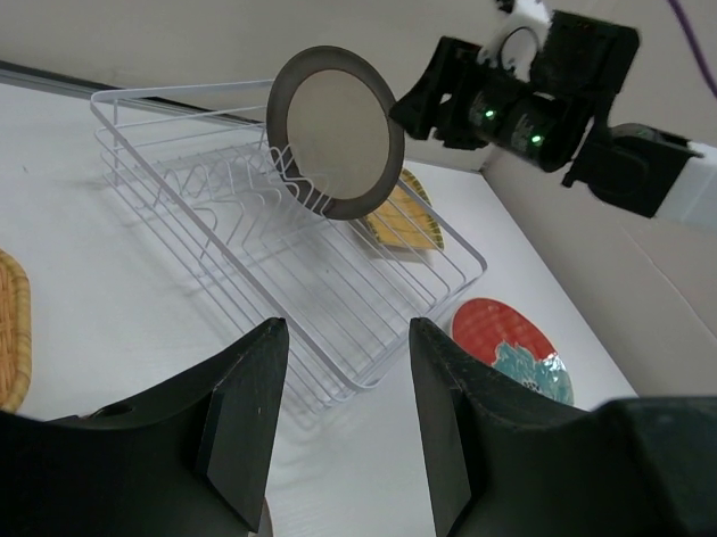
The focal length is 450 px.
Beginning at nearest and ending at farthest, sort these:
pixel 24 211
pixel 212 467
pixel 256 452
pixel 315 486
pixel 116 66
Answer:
1. pixel 212 467
2. pixel 256 452
3. pixel 315 486
4. pixel 24 211
5. pixel 116 66

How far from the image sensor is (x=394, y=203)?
74.4cm

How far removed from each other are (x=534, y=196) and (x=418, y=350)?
96.1 cm

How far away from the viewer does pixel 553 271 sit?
0.95 metres

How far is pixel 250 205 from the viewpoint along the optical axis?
0.61 meters

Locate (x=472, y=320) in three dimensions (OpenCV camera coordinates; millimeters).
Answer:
(170, 77, 657)

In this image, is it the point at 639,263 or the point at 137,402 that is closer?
the point at 137,402

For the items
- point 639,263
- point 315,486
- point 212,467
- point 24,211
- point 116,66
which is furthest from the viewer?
point 639,263

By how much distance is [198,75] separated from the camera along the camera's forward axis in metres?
0.67

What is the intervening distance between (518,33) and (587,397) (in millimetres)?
559

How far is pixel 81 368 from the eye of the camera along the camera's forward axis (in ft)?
1.24

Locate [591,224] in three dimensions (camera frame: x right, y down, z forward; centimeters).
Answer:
(46.6, -8.8, 88.3)

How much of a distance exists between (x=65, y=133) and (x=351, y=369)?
44.2 cm

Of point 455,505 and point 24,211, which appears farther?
point 24,211

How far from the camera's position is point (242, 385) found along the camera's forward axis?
3.82 inches

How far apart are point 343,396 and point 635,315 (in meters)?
0.63

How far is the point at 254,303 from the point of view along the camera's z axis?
50.8 cm

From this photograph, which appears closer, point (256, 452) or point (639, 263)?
point (256, 452)

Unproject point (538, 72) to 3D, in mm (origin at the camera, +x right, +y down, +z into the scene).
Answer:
(142, -155, 349)

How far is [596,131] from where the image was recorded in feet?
1.11

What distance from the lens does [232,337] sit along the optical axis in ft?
1.53

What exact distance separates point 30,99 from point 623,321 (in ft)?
3.26

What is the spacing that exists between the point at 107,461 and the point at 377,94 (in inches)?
21.18
